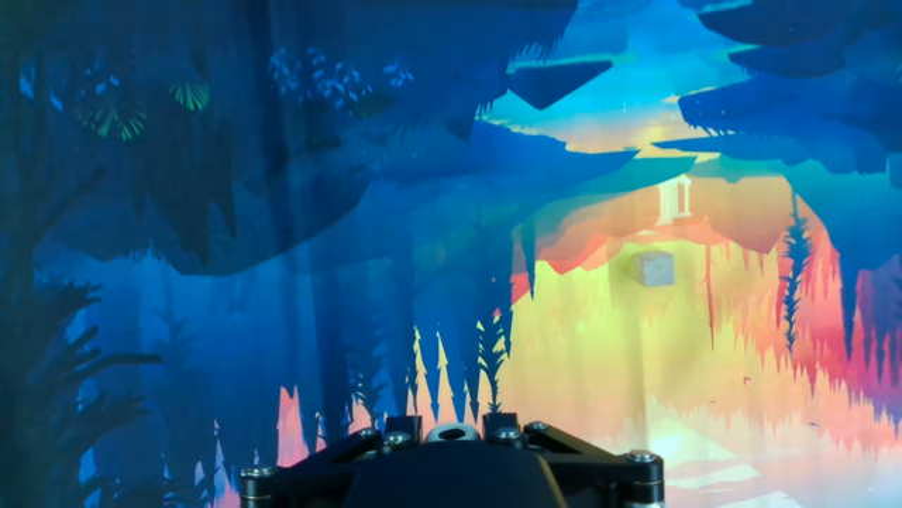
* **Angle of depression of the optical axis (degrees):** 82
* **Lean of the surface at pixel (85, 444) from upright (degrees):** 90
